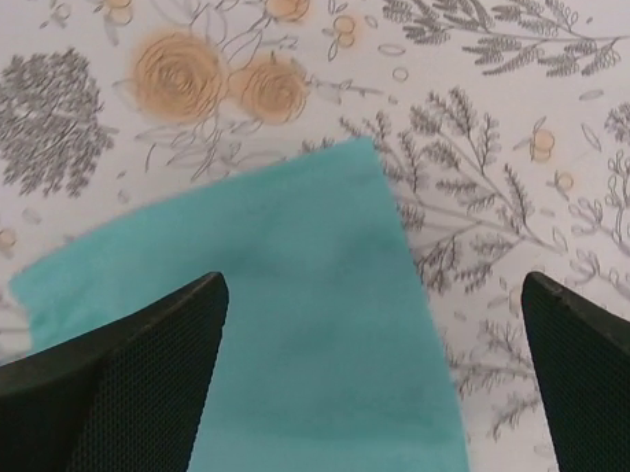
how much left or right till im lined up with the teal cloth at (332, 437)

Roughly 1.8cm to the left.

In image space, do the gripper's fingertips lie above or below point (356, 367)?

The gripper's fingertips appear above point (356, 367) in the image.

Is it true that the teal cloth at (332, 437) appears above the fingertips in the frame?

No.

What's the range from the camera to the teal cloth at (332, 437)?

That's 23.5cm.

